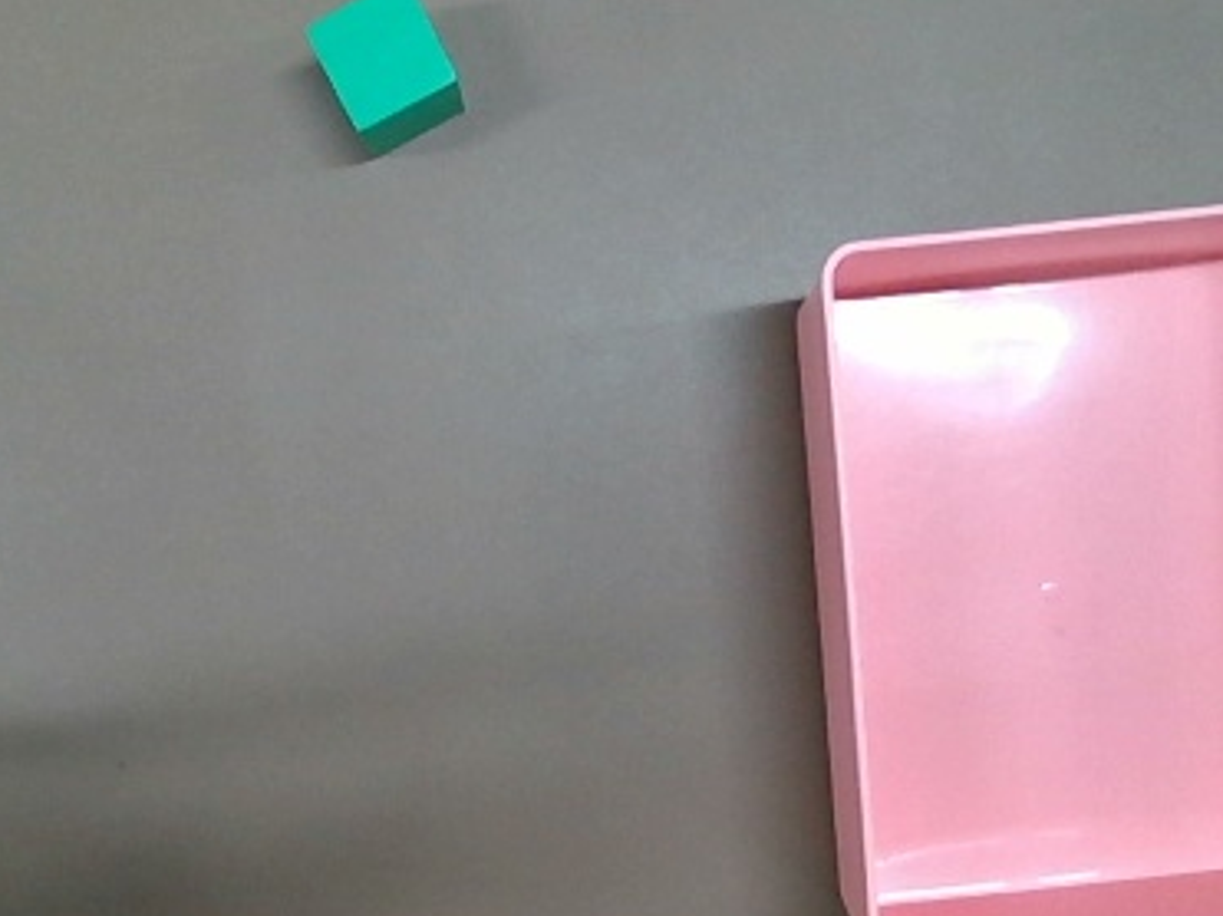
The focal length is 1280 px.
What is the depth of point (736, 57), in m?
0.579
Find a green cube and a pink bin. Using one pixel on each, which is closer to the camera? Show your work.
Green cube: at (380, 51), depth ~ 53.4 cm
Pink bin: at (1119, 449), depth ~ 60.5 cm
Comparison: 53.4 < 60.5
Closer to the camera: green cube
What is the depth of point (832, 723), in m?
0.614
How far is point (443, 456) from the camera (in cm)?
60.6
